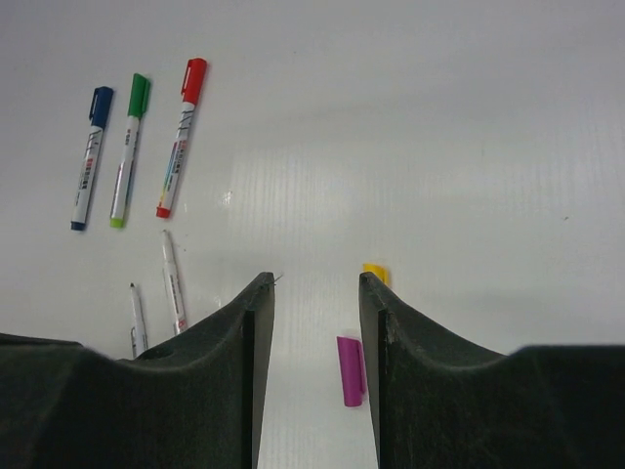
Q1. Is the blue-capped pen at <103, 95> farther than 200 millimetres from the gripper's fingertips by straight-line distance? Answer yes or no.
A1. yes

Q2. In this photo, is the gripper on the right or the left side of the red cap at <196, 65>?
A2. right

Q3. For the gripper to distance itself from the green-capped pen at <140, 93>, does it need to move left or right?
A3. right

